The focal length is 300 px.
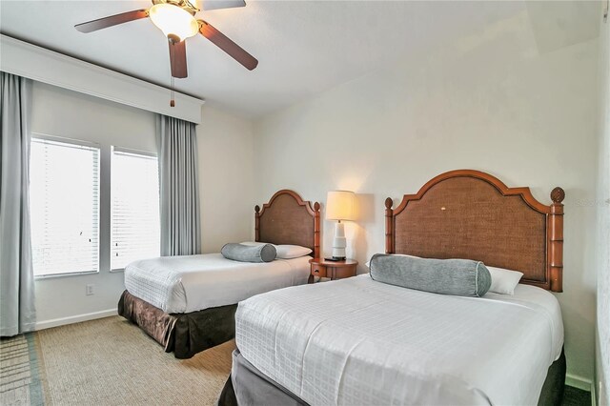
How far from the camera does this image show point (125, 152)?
3.58 meters

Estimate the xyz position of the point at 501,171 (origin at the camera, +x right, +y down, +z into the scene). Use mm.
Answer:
(1558, -253, 2369)

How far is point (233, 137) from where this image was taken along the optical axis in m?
4.66

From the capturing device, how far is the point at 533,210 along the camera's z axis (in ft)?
7.18

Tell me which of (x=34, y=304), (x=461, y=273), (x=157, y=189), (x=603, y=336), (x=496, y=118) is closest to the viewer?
(x=603, y=336)

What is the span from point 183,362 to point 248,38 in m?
2.75

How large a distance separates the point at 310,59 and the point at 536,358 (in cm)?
285

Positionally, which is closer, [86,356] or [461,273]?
[461,273]

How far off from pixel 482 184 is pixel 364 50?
5.25 ft

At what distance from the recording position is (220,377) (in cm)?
215

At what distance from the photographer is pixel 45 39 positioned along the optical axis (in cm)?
270

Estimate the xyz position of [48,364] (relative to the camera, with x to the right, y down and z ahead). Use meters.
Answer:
(-1.99, 1.25, 2.32)

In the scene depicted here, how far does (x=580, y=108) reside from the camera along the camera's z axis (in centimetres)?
206

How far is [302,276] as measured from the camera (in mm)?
3439

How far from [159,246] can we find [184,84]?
2020 millimetres

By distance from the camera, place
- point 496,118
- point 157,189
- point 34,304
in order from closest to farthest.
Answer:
point 496,118 < point 34,304 < point 157,189

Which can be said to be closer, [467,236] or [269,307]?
[269,307]

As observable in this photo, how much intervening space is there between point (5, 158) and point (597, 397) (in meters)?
4.77

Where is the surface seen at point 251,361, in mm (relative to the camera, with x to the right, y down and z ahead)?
(-284, 837, 1578)

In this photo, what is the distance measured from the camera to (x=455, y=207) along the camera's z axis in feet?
8.42

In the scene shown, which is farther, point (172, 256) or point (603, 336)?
point (172, 256)

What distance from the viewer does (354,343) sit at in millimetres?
1197

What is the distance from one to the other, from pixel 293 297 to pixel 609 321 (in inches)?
52.6
